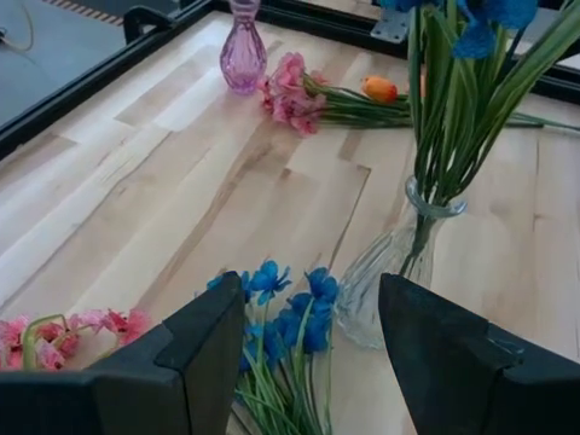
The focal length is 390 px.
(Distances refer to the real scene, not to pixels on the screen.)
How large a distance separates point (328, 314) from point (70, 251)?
0.232 m

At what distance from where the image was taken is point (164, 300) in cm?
31.8

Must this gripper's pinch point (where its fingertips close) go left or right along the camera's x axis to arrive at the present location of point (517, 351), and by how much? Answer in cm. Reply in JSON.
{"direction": "right", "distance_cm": 3.1}

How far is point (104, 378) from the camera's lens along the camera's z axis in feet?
0.117

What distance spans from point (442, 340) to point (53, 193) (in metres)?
0.408

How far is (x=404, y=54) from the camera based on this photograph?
2.038 ft

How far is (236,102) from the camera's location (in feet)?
1.668

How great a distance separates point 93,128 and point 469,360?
0.483 m

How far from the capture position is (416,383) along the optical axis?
84mm

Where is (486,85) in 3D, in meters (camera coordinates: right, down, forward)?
(0.078, -0.053, 0.158)

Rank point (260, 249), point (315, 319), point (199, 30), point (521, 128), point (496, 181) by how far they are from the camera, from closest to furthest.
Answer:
point (315, 319) → point (260, 249) → point (496, 181) → point (521, 128) → point (199, 30)

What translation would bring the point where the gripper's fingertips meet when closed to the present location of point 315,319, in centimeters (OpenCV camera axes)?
(1.2, 5.5, 18.0)

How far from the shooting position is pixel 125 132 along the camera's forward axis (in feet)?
1.481

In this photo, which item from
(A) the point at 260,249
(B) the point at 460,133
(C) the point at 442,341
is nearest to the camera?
(C) the point at 442,341

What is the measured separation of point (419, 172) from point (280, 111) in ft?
1.012

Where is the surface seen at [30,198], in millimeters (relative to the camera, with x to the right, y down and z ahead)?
(-255, -18, 375)

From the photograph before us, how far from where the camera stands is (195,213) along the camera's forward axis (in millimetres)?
381

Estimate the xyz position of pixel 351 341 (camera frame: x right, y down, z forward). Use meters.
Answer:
(0.048, 0.098, 0.309)

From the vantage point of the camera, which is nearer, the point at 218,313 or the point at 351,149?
the point at 218,313

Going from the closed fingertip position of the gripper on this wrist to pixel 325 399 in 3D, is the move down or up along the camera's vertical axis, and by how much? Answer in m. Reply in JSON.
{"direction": "down", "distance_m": 0.107}

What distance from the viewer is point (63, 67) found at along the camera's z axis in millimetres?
2096

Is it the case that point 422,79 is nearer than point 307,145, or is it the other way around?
point 422,79

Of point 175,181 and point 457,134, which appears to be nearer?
point 457,134

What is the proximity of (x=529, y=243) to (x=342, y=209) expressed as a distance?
0.189 meters

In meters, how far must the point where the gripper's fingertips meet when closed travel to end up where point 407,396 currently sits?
0.036

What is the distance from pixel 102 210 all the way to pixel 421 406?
1.185 ft

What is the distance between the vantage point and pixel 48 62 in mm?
2120
